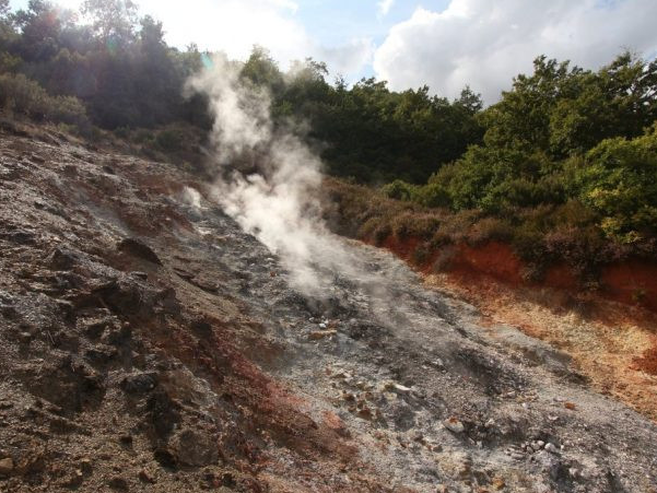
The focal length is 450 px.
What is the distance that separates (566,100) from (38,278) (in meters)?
19.0

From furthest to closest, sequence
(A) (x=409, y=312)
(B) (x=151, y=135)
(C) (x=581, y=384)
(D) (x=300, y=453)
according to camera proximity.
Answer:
(B) (x=151, y=135) → (A) (x=409, y=312) → (C) (x=581, y=384) → (D) (x=300, y=453)

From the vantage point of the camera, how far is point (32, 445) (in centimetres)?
353

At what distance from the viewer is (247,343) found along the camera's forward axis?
7.67m

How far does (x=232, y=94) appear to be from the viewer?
92.6 feet

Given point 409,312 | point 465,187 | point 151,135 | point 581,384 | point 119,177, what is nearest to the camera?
point 581,384

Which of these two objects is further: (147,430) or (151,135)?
(151,135)

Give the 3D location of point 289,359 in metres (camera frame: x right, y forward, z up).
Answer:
(-0.69, 7.82, -2.00)

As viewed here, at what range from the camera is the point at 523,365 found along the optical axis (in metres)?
8.87

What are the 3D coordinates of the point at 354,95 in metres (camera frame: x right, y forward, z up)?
(1.74, 29.53, 9.86)

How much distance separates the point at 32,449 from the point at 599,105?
62.7 feet

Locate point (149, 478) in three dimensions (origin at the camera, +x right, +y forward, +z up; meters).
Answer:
(-1.54, 3.77, -1.99)

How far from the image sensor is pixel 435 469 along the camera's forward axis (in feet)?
19.3

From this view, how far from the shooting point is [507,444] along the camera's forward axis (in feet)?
21.8

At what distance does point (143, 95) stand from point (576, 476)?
26.1 m

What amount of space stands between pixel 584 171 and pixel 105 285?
12630mm

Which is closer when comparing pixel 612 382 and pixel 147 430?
pixel 147 430

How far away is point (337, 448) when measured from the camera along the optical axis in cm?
577

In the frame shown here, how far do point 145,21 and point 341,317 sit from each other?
27768mm

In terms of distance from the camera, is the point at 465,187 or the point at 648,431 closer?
the point at 648,431

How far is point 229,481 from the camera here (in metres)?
4.19

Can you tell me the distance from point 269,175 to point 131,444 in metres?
17.1

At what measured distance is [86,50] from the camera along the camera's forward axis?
26315 millimetres
